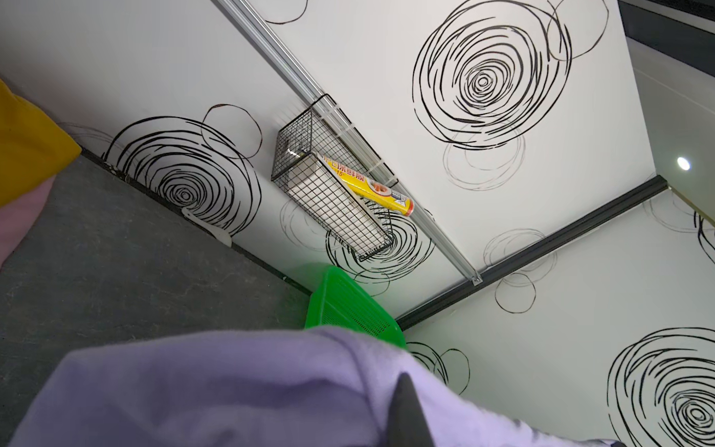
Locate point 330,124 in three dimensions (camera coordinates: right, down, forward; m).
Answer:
(-0.052, -0.185, 0.674)

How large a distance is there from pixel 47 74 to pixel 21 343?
16.64 inches

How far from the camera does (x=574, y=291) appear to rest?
0.887m

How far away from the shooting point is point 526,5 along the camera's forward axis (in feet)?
1.894

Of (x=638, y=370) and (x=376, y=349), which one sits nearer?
(x=376, y=349)

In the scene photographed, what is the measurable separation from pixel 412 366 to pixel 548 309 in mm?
964

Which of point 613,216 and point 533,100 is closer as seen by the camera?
point 533,100

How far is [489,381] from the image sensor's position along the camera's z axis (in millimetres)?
923

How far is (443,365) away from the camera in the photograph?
1.030 m

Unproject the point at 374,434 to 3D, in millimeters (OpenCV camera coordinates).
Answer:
(4, 41, 76)

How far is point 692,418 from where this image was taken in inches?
25.25

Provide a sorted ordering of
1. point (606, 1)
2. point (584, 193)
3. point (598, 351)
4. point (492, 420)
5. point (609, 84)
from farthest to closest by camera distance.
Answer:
point (584, 193) → point (598, 351) → point (609, 84) → point (606, 1) → point (492, 420)

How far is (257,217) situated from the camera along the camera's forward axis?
2.832 feet

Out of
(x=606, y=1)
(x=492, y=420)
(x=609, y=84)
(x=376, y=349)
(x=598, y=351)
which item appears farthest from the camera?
(x=598, y=351)

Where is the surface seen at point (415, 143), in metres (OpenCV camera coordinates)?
(0.133, -0.170, 0.756)

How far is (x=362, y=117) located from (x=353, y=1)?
0.678 ft

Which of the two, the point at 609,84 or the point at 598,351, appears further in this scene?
the point at 598,351

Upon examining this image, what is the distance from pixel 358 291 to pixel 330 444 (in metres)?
0.964

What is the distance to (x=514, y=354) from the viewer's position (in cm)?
91.3

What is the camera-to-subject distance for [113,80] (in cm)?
62.9

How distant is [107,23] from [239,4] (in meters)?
0.220

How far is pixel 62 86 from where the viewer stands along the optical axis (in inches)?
24.76

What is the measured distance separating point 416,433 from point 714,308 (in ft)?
3.173
